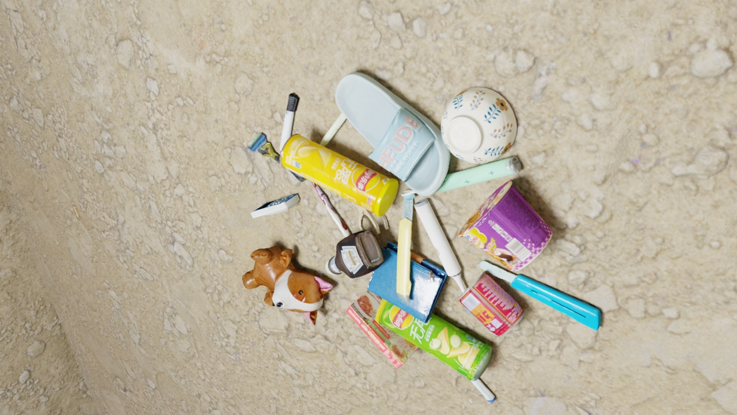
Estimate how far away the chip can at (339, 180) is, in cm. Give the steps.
Edges: (282, 149), (394, 200)
True size across the view ≈ 22.1 cm
Size in the image = √((394 - 282)² + (200 - 149)²) = 123 px
Focal length ≈ 530 px
Distance = focal length × true size / size in the image = 530 × 22.1 / 123 = 95.2 cm
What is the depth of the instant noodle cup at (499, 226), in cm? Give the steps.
Edges: (511, 180), (460, 236)
True size across the view ≈ 11.3 cm
Size in the image = √((511 - 460)² + (236 - 180)²) = 76 px
Distance = focal length × true size / size in the image = 530 × 11.3 / 76 = 78.8 cm
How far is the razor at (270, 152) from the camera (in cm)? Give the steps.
Edges: (257, 135), (303, 181)
True size across the view ≈ 13.3 cm
Size in the image = √((303 - 257)² + (181 - 135)²) = 65 px
Distance = focal length × true size / size in the image = 530 × 13.3 / 65 = 108.4 cm
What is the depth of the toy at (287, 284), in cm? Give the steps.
Edges: (251, 252), (330, 291)
True size across the view ≈ 19.4 cm
Size in the image = √((330 - 251)² + (291 - 252)²) = 88 px
Distance = focal length × true size / size in the image = 530 × 19.4 / 88 = 116.8 cm
